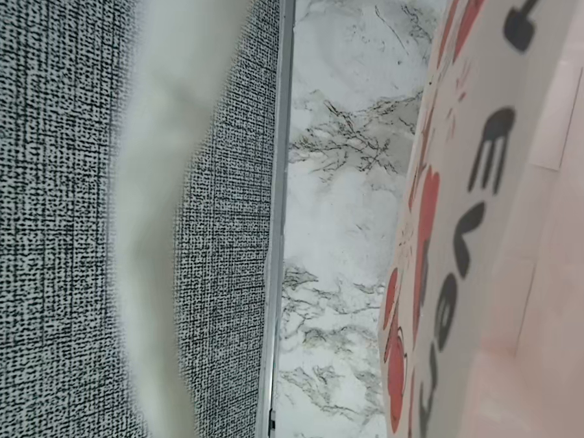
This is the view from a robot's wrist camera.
Which one's nearer, the surface at (110, 108) or the surface at (455, 420)?
A. the surface at (455, 420)
B. the surface at (110, 108)
Answer:
A
I want to know how far the surface at (332, 384) is from the camera.
A. 386 mm
B. 258 mm
Answer:
A
Given 200 mm, is the surface at (289, 108) nearer the camera than that?
A. Yes
B. No
Answer:
B
What's the camera's distance to the surface at (106, 135)?
A. 1537 mm
B. 383 mm
C. 3079 mm
D. 767 mm
Answer:
B
Distance of the surface at (73, 421) from the lens?
A. 1282 mm
B. 380 mm
C. 698 mm
Answer:
B
What is the true 3D distance from the surface at (106, 135) to the surface at (405, 52)?
A. 951 mm
B. 238 mm
C. 476 mm
Answer:
B
Tell me how far into the scene the surface at (405, 52) sits, measured from the camera.
A. 87 mm
B. 346 mm
C. 174 mm
D. 44 mm
Answer:
B
I need the actual distance from the surface at (289, 108) to the surface at (332, 384), not the on-screen one.
A. 142 mm
B. 243 mm
Answer:
B
